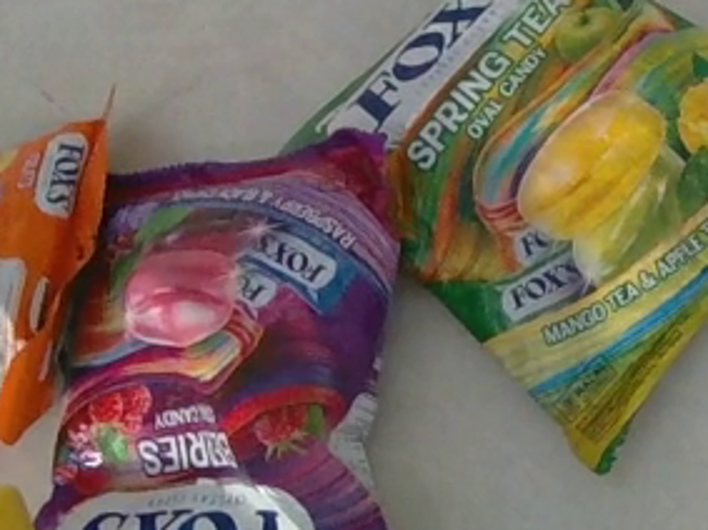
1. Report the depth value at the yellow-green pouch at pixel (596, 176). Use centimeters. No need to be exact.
I'd estimate 29 centimeters.
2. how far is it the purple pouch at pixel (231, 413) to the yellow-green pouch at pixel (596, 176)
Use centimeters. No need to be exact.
Around 12 centimeters.
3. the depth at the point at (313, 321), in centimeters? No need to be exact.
Roughly 29 centimeters.
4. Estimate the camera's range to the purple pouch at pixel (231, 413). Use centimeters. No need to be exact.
It's about 28 centimeters away.
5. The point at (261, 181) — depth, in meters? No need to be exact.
Somewhere near 0.32 meters.
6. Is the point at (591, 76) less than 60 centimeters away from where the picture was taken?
yep
